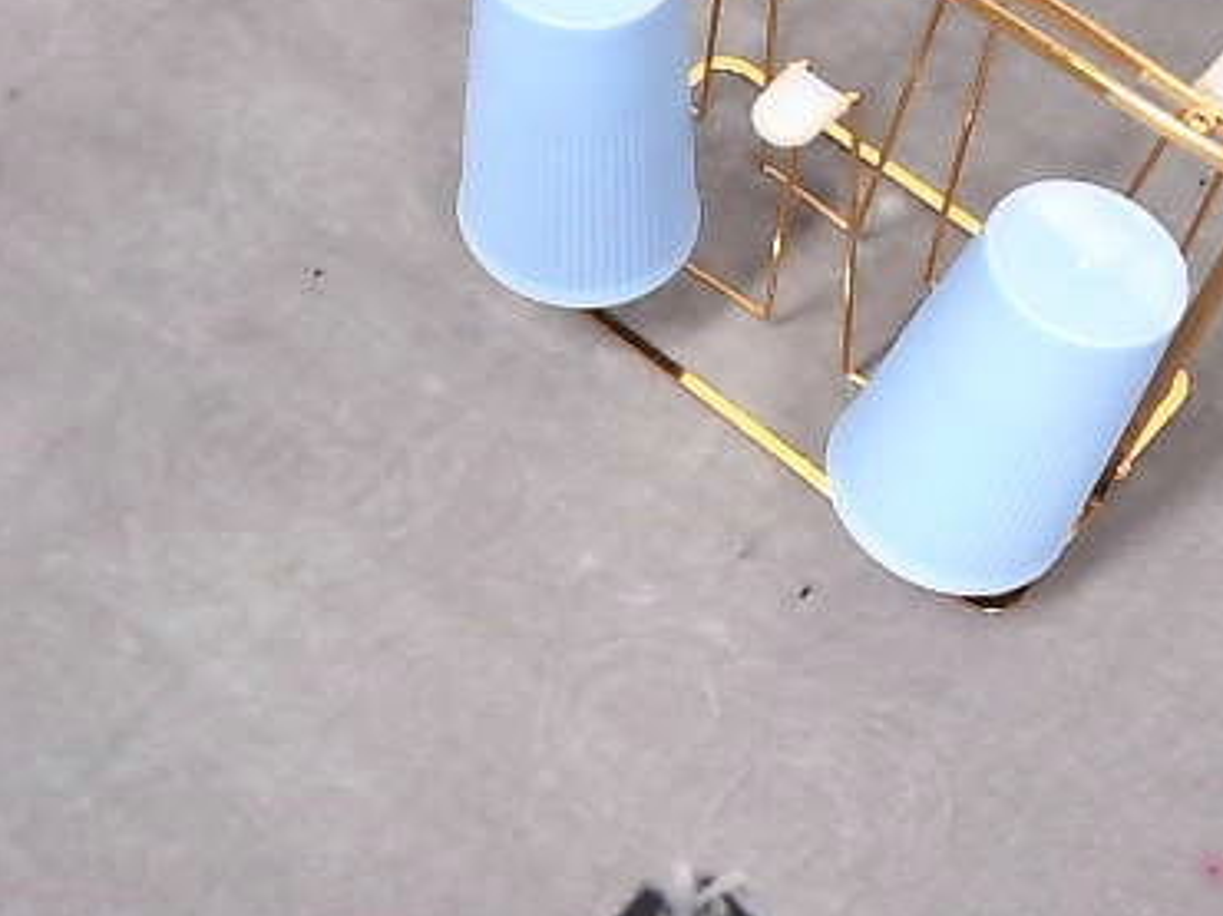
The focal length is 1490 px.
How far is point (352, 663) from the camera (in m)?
0.490
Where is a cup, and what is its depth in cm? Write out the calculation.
Location: (580, 193)
Edges: (467, 94), (685, 94)
Span in pixels = 685 - 467 = 218 px
Actual span ≈ 6.3 cm
Depth = focal length × actual span / span in pixels = 1490 × 6.3 / 218 = 43.1 cm
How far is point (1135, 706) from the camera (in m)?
0.498
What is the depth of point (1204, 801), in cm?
48.6
